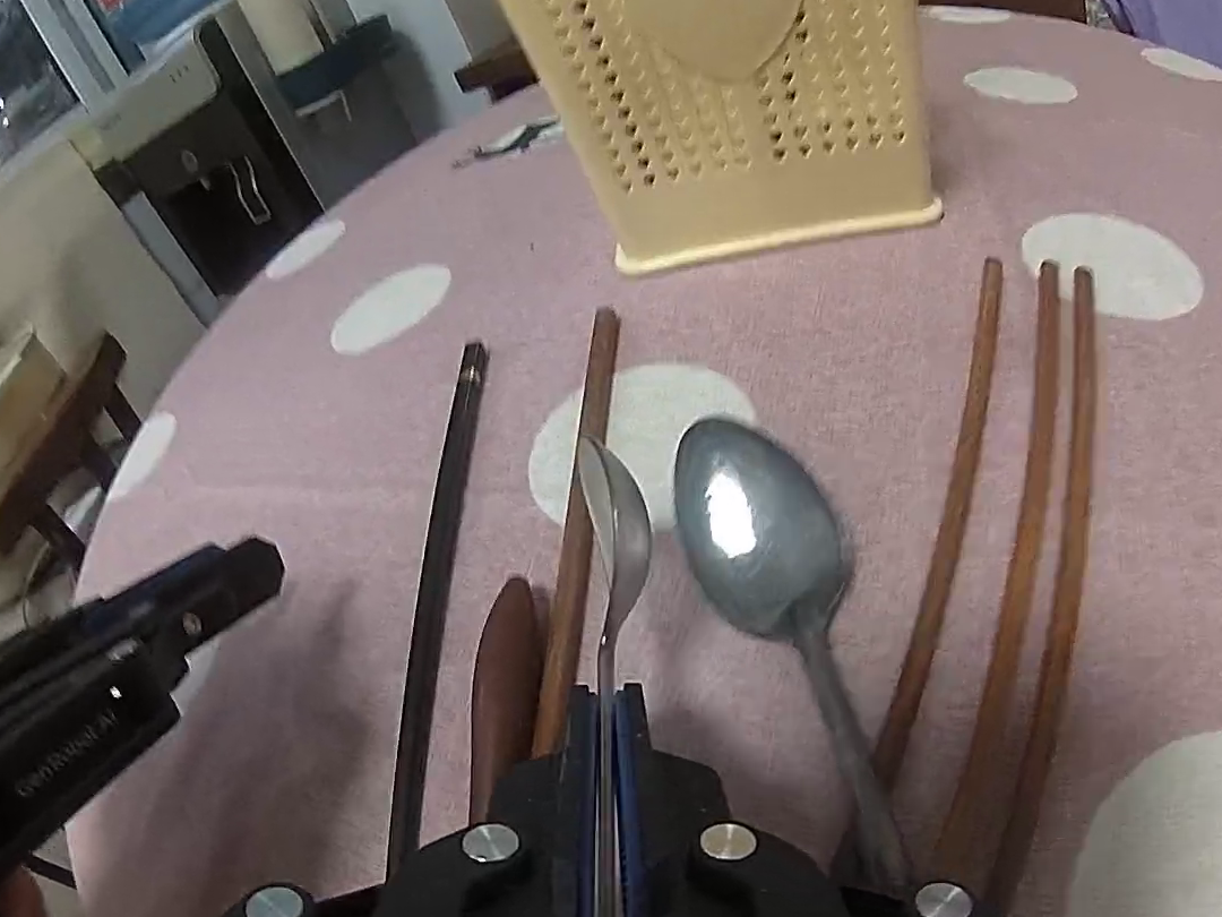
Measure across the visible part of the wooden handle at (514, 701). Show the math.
Physical span ≈ 1.5 cm
Edge pixels: (470, 696), (538, 704)
Apparent span = sqrt((538 - 470)^2 + (704 - 696)^2) = 68 px
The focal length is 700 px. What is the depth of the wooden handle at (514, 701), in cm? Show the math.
Depth = focal length * physical span / apparent span = 700 * 1.5 / 68 = 15.4 cm
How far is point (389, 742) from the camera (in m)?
0.167
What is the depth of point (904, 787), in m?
0.119
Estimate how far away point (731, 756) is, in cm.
13.7
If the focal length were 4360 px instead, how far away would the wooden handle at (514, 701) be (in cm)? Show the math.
Depth = focal length * physical span / apparent span = 4360 * 1.5 / 68 = 96.2 cm
